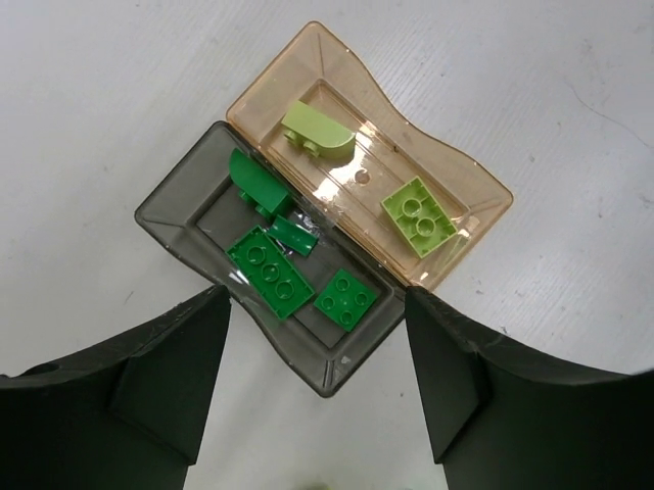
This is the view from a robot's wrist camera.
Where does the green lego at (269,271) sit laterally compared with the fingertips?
0.037 metres to the left

